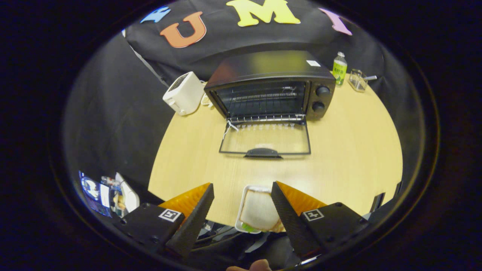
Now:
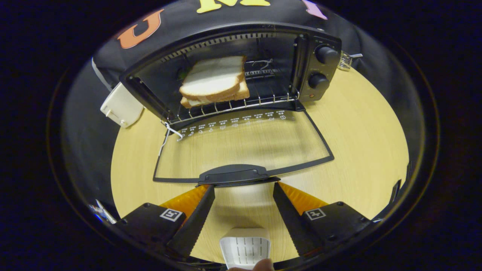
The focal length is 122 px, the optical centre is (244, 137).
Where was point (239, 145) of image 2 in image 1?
[268, 139]
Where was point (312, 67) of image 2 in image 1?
[313, 99]
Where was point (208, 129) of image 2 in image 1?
[252, 128]
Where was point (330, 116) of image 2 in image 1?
[325, 129]
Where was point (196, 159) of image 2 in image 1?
[244, 143]
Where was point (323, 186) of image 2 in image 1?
[308, 168]
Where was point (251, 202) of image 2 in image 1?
[268, 168]
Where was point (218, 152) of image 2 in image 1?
[257, 141]
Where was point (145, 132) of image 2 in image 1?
[204, 124]
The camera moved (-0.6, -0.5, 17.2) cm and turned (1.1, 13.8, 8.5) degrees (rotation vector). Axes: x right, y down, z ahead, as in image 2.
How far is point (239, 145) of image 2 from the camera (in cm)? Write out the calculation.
Match in image 1: (268, 139)
Lens distortion: small
Without the rotation = (268, 139) rotated by (-1.1, -13.8, -8.5) degrees = (239, 140)
Parallax in y = 140 − 145 = -5 px, too small to triangulate
Depth by eye ≈ 18.4 cm
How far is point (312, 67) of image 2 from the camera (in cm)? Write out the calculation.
Match in image 1: (313, 99)
Lens distortion: too large to triangulate
Depth by eye ≈ 13.4 cm
